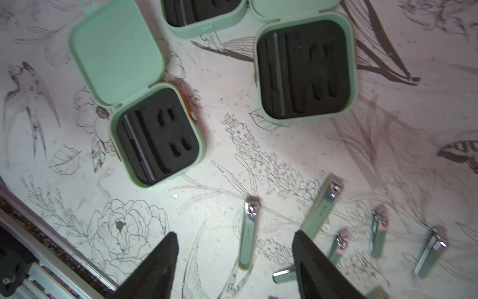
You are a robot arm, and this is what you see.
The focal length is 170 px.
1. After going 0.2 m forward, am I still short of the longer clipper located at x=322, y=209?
No
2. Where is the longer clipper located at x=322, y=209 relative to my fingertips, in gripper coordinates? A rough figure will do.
It's 0.10 m to the right, 0.06 m down and 0.08 m forward in the gripper's frame.
